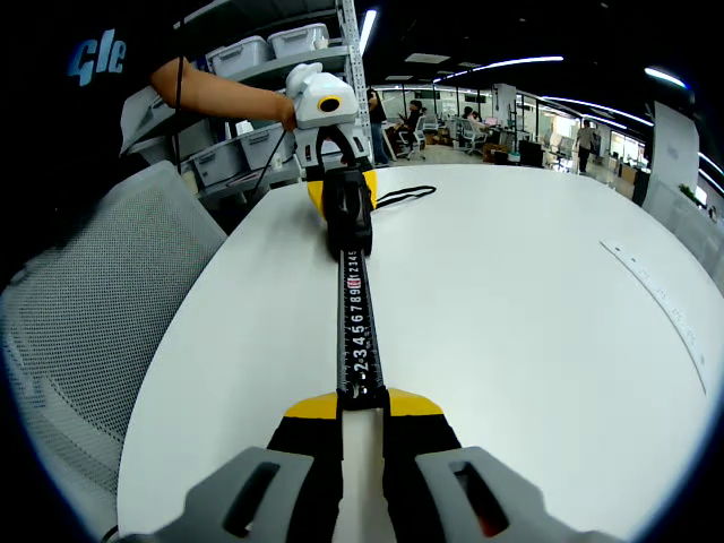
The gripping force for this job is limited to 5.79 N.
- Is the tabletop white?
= Yes, it's white.
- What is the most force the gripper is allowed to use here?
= The gripping force is limited to 5.79 N.
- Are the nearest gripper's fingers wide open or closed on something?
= They are closed on the end of a black measuring strip.
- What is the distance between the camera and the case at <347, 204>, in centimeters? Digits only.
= 22.4
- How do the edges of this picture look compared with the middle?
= The corners are dark and the edges look curved, as with a wide fisheye lens.
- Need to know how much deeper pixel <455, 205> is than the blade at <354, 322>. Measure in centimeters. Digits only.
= 17.3
